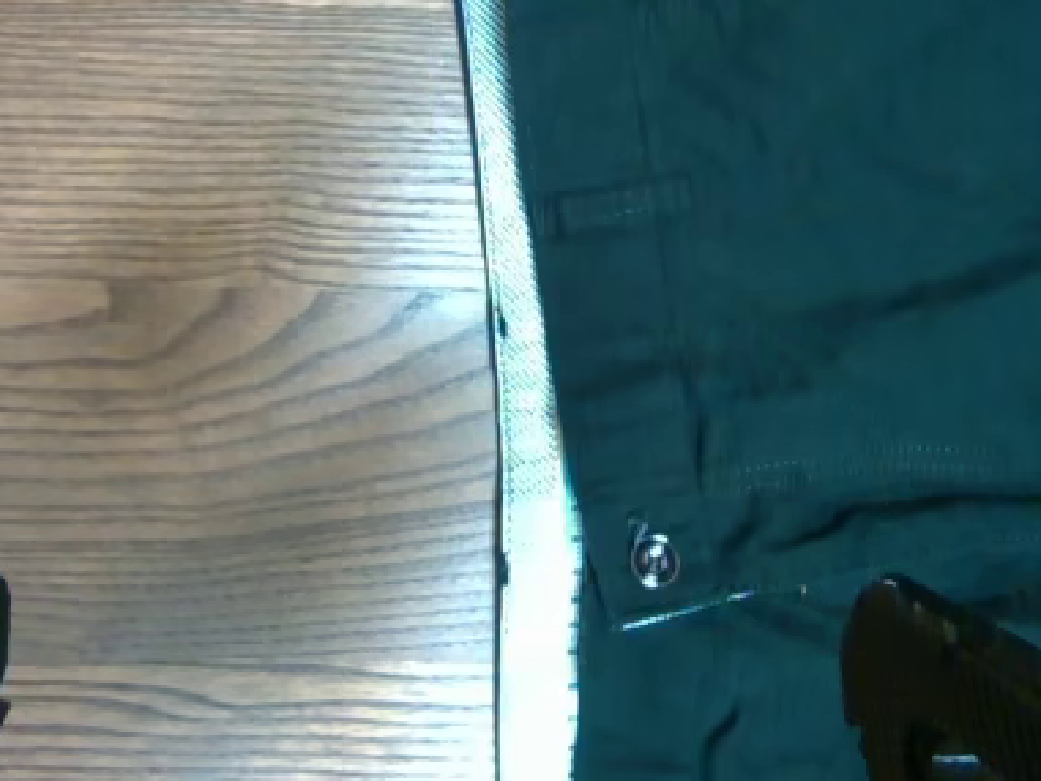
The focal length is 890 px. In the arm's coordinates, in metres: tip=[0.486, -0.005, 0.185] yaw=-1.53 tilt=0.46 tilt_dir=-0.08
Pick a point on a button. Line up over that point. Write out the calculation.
Button: pixel (651, 558)
Where the gripper would land: (393, 398)
Error right in the picture ≈ 0.082 m
Error up in the picture ≈ -0.049 m
Picture right, in the arm's axes = (cos(yaw), sin(yaw)) = (cos(-1.53), sin(-1.53)) = (0.041, -0.999)
Picture up, in the arm's axes = (-sin(yaw), cos(yaw)) = (0.999, 0.041)
Move = error right * picture right + error up * picture up = 0.082 * (0.041, -0.999) + (-0.049) * (0.999, 0.041) = (-0.046, -0.084) m
Target = tip + move = (0.486, -0.005) + (-0.046, -0.084) = (0.440, -0.089) m
Distance to move = sqrt((-0.046)^2 + (-0.084)^2) = 0.096 m
Already lined up (within 0.02 m)? 0.096 >= 0.02, so no
